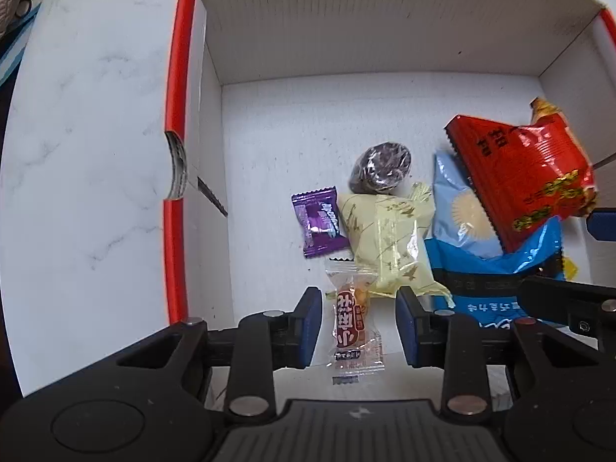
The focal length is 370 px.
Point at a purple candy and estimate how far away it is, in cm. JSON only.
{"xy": [315, 218], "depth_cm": 23.3}
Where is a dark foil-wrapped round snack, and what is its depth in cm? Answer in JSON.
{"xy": [382, 167], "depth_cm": 22.1}
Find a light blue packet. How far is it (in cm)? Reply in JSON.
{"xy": [462, 214], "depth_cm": 23.9}
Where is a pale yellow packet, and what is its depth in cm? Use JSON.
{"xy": [392, 244], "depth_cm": 19.8}
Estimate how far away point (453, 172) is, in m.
0.250
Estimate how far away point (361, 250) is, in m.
0.207
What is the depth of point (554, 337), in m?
0.080
